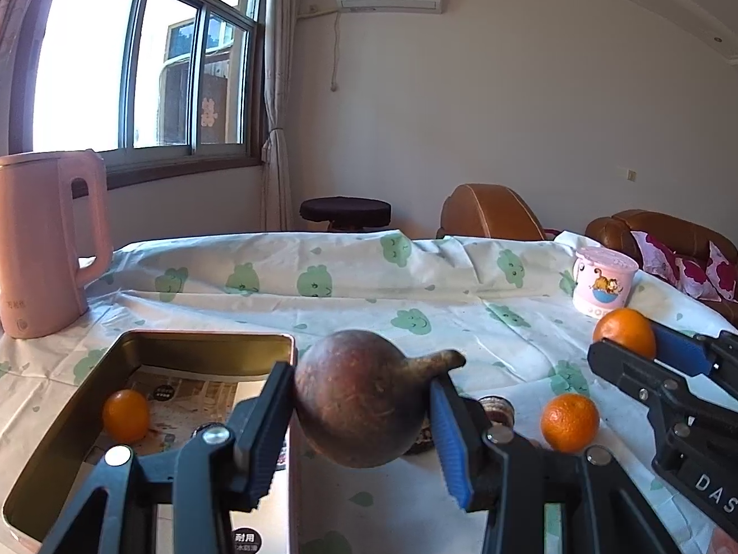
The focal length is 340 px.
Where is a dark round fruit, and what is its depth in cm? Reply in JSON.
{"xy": [357, 397], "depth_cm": 9.4}
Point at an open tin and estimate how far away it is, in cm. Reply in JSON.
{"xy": [87, 404], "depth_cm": 16.7}
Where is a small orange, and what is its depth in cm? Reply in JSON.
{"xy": [125, 415], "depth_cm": 17.2}
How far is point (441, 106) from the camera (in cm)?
221.0
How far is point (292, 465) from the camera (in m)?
0.149
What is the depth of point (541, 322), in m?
0.387
